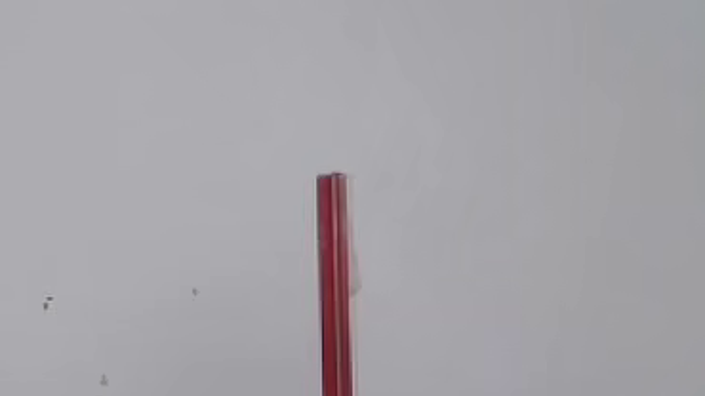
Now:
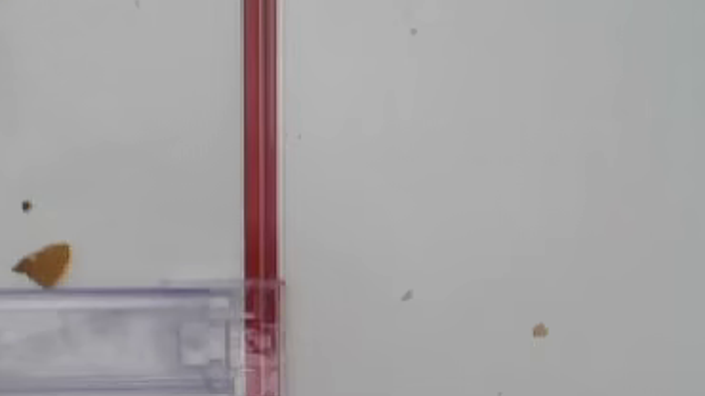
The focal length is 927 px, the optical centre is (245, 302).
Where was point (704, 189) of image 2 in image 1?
out of view
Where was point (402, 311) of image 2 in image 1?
out of view
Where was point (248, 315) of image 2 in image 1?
out of view
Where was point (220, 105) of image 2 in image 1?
out of view
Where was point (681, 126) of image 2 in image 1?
out of view
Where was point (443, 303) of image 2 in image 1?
out of view
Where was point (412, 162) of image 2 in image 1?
out of view
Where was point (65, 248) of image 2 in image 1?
out of view
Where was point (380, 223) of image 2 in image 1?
out of view
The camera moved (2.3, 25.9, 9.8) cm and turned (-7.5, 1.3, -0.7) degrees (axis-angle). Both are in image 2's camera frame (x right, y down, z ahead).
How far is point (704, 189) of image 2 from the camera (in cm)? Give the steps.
Same point in image 1: out of view, so can't triangulate
Depth ≈ 28.1 cm
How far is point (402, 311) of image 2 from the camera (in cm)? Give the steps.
Same point in image 1: out of view, so can't triangulate
Depth ≈ 28.4 cm
